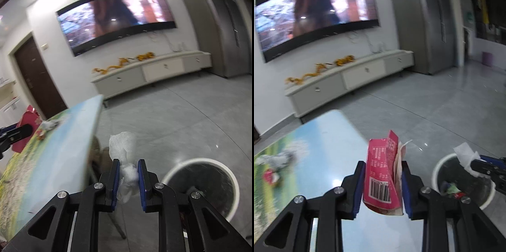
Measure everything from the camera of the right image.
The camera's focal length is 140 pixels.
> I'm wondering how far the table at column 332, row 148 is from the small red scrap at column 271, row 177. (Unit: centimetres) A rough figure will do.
17 centimetres
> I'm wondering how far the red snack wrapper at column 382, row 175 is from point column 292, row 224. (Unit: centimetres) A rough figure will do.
8 centimetres
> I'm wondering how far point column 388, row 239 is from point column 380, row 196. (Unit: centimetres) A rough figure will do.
11 centimetres
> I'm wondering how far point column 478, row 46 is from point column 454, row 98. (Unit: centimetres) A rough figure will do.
286 centimetres
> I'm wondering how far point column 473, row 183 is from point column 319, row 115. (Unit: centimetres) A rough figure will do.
149 centimetres
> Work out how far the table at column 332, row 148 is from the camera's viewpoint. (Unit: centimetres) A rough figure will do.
30 centimetres
